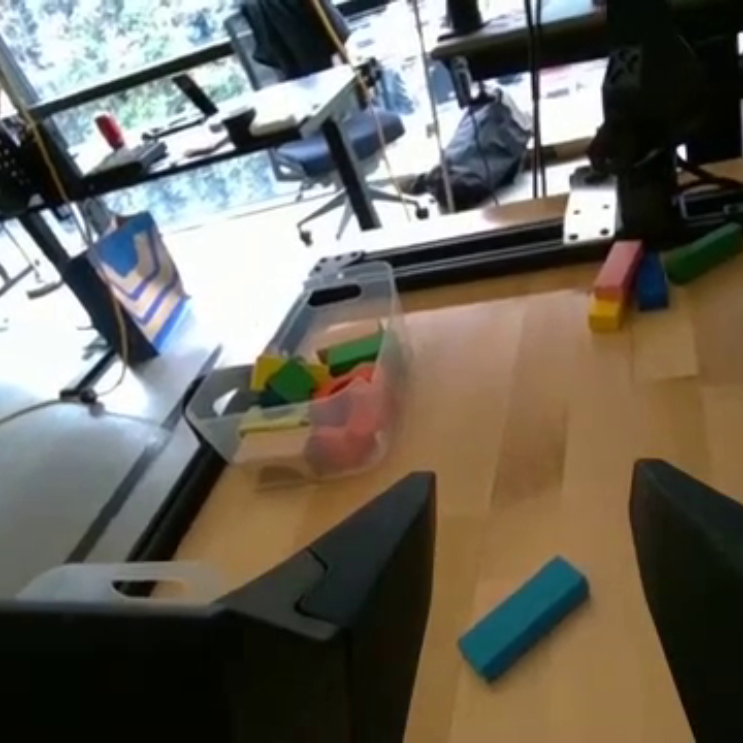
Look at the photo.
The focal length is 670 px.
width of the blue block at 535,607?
roughly 2.6 cm
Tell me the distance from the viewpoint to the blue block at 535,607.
roughly 35.9 cm
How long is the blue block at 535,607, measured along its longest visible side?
roughly 7.6 cm
